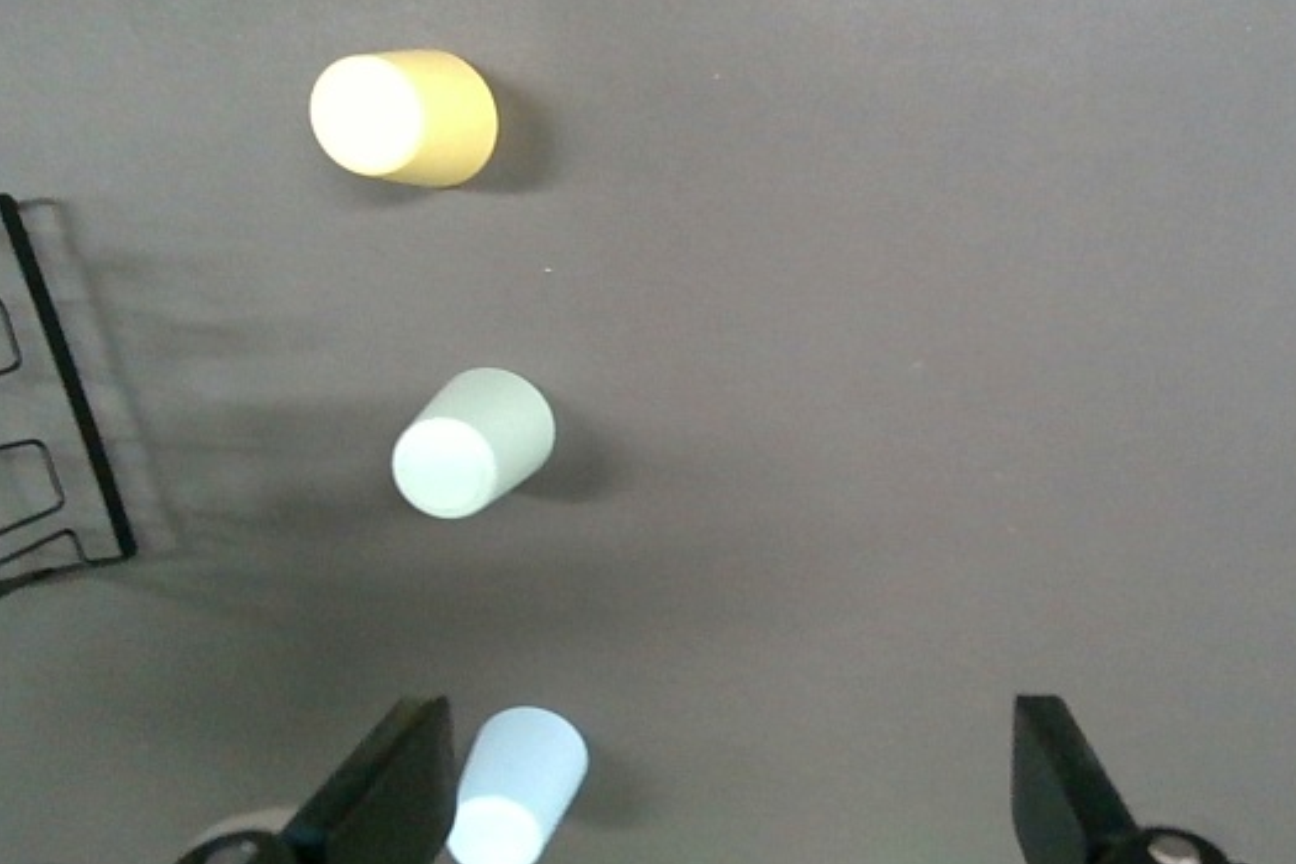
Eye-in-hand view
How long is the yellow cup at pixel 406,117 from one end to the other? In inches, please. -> 4.0 in
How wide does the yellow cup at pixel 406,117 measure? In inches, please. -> 2.5 in
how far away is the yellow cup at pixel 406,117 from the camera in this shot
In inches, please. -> 18.2 in
